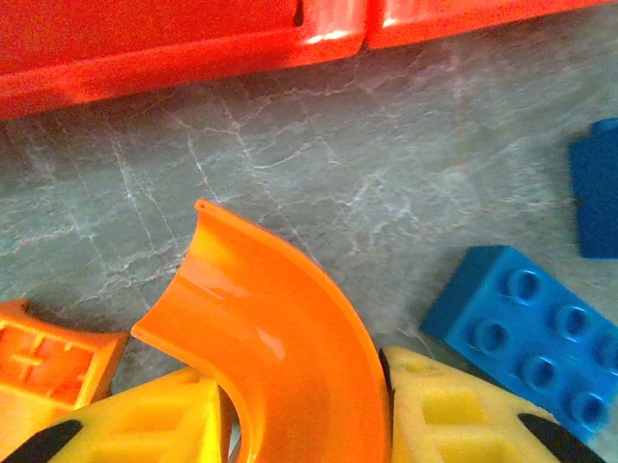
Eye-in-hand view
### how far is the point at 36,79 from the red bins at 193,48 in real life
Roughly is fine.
roughly 33 millimeters

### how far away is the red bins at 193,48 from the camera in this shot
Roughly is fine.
roughly 80 millimeters

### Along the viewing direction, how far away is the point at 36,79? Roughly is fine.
roughly 77 millimeters

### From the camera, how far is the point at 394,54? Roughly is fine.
roughly 121 millimeters

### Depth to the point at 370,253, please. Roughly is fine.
roughly 117 millimeters

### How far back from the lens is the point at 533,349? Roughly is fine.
roughly 100 millimeters

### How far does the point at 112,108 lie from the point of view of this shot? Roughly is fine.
roughly 111 millimeters

